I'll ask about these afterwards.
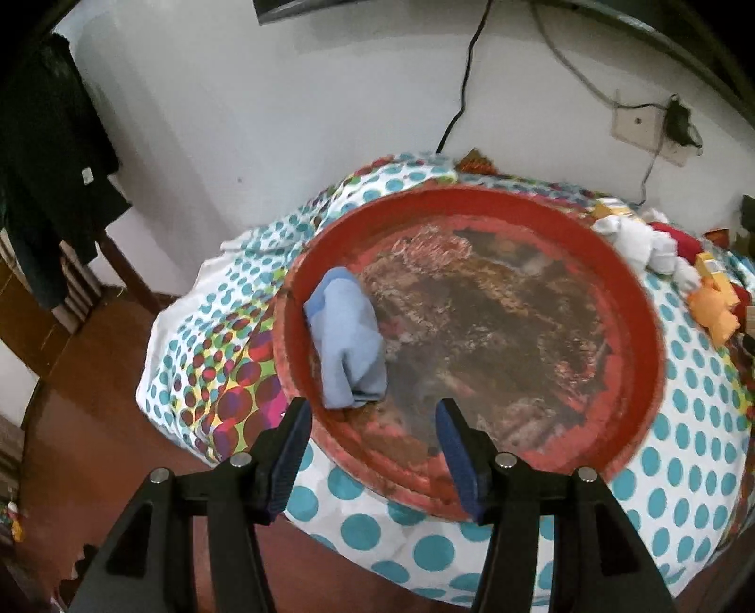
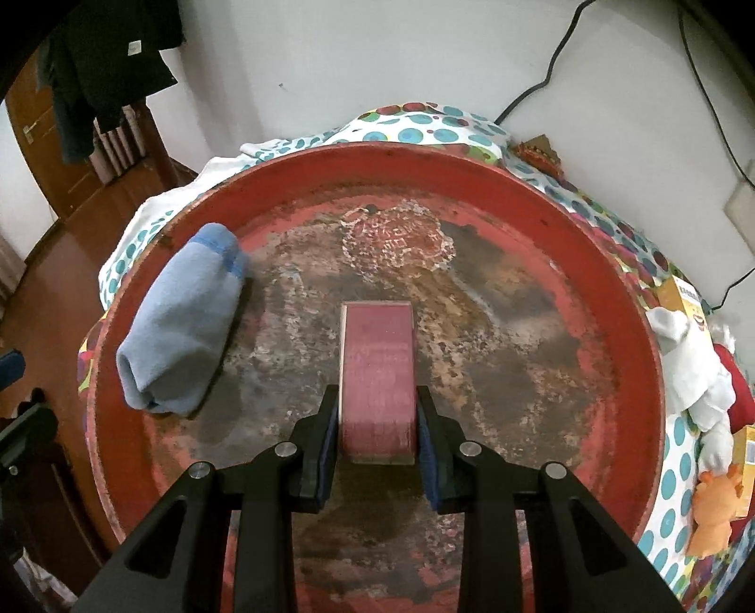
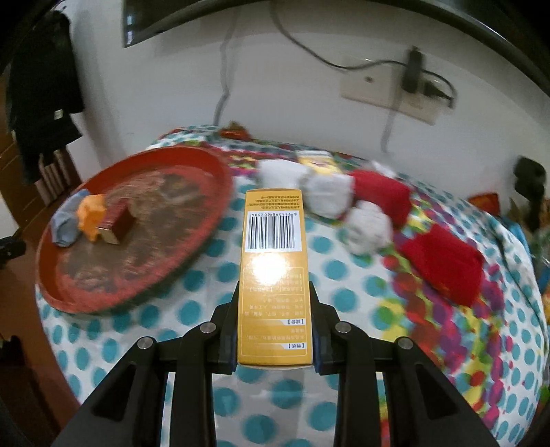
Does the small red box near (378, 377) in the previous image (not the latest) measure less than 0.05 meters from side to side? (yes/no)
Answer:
Yes
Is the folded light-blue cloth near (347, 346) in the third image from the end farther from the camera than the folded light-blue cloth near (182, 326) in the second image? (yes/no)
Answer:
Yes
